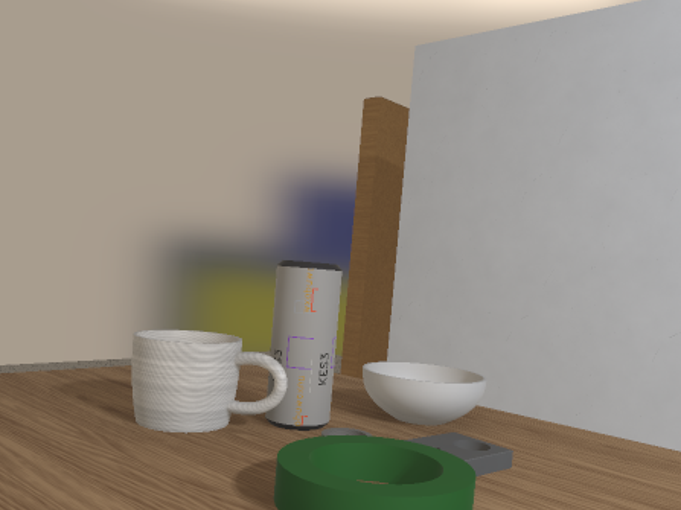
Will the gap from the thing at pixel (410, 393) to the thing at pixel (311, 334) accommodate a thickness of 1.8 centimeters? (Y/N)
Y
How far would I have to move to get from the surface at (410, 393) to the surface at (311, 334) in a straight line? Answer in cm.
10.1
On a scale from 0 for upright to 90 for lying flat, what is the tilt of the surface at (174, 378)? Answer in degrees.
3
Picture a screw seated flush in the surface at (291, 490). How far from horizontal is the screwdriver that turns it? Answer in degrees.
0
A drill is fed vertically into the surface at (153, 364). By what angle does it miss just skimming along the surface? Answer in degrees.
2
